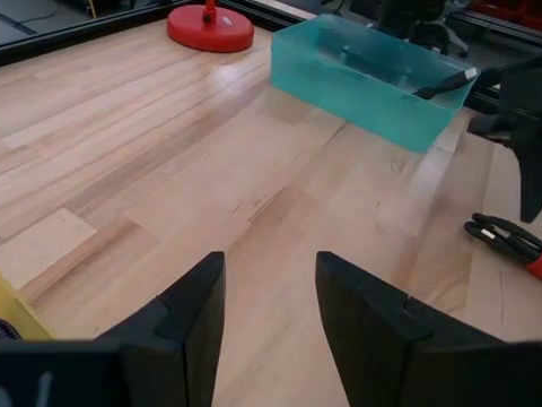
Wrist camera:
quick q: point x=230, y=317 under 10 centimetres from the cam? Write 1 for yes and 0 for no. 0
distance camera point x=419, y=121
Answer in cm. Around 45.3 centimetres
depth of point x=459, y=275
Answer in cm. Around 34.0 centimetres
Not the pixel distance, the real one: how far is point x=230, y=317 from point x=459, y=275 (cm)? Around 21.3 centimetres
